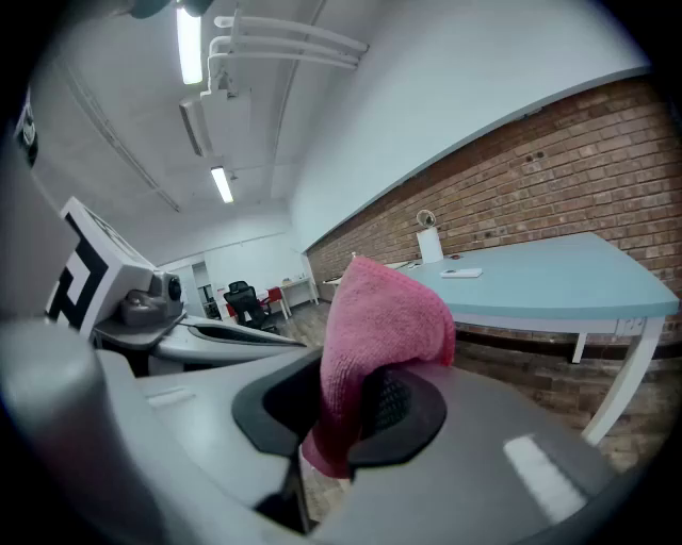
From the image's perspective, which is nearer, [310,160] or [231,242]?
[310,160]

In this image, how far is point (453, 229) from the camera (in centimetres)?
99.5

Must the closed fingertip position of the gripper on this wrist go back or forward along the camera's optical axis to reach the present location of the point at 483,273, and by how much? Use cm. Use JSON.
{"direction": "forward", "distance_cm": 36.7}

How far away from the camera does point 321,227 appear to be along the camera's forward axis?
2597 mm

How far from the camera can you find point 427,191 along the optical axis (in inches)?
42.29

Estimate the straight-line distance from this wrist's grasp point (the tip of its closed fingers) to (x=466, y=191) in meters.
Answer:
1.214

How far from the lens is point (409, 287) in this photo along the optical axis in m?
0.090

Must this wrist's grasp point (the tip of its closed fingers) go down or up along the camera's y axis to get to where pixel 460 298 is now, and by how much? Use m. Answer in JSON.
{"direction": "down", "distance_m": 0.027}

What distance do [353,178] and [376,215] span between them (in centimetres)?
46.8

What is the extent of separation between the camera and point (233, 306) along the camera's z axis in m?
2.098

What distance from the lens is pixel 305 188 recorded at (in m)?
2.752

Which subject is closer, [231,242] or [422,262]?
[422,262]

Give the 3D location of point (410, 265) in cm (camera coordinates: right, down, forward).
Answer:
(46.8, -2.1, 107.5)

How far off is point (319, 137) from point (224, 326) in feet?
8.361

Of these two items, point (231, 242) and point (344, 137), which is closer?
point (344, 137)

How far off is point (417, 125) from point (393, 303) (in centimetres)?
132.0

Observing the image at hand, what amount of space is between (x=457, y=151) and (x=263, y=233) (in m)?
4.148

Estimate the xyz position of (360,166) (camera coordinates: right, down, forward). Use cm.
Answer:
(16.7, -99.9, 141.9)

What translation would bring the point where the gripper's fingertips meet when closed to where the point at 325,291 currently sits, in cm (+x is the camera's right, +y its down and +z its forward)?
(-40.4, 46.0, 352.2)

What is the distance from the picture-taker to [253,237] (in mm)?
3742

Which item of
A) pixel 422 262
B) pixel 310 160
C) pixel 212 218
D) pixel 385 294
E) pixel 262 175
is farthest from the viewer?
pixel 212 218

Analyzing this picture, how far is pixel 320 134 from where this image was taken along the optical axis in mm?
1810

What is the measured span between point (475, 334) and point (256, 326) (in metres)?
2.670

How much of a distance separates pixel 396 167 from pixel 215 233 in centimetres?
426.5

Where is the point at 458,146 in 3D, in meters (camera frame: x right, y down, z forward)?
(0.698, -0.743, 0.712)

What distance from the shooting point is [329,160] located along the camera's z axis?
71.75 inches

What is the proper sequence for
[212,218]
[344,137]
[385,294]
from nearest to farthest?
[385,294] → [344,137] → [212,218]
